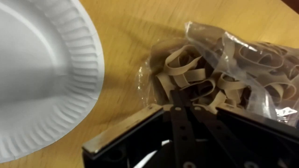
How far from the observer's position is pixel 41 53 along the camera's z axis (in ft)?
0.518

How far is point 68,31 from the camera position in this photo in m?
0.143

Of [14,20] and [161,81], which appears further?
[161,81]

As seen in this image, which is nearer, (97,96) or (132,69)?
(97,96)

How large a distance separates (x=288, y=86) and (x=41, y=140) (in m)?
0.286

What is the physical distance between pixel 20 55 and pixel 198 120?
162 millimetres

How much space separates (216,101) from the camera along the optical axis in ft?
0.618

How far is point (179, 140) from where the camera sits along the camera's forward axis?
93 mm

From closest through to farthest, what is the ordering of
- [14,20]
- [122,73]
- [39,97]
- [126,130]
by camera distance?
[126,130]
[14,20]
[39,97]
[122,73]

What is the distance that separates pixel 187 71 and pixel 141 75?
58 mm

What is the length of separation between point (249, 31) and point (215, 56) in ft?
0.327

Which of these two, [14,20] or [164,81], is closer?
[14,20]

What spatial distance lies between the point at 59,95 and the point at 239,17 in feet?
0.789

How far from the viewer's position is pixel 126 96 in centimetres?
23.2

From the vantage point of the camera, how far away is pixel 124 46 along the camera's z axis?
0.192 m

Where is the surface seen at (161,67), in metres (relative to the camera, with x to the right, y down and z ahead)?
(0.015, -0.021, 0.210)

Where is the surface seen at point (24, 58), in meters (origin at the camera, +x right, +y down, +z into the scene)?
(-0.114, -0.024, 0.156)

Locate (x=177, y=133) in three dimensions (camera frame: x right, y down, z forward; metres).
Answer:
(0.016, 0.028, 0.099)

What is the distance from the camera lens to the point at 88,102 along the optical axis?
0.588ft

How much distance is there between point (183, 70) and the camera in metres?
0.188

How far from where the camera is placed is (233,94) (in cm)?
19.3

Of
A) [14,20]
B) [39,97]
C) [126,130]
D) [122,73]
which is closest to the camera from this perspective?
[126,130]

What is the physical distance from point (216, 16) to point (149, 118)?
0.554ft
